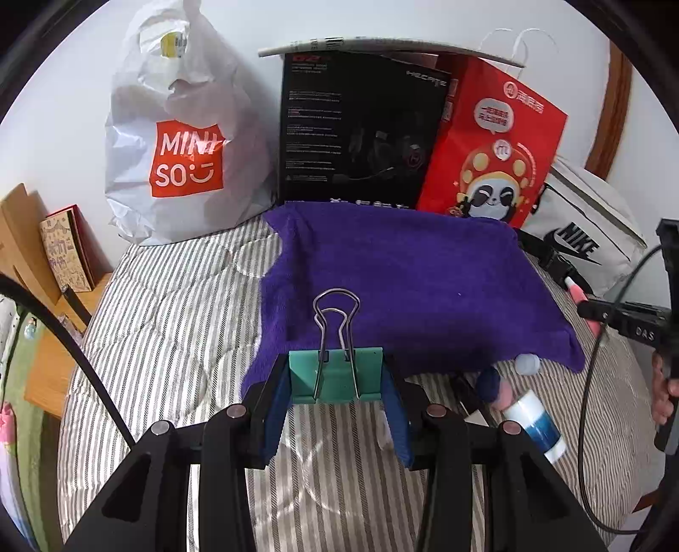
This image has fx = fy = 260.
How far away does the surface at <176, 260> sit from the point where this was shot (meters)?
0.275
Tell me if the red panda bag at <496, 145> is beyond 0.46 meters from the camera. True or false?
False
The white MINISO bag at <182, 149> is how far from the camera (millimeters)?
197
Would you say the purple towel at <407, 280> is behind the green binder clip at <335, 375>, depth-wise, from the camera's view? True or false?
True
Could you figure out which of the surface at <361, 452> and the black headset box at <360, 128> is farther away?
black headset box at <360, 128>
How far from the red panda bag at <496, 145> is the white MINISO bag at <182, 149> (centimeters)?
40.0
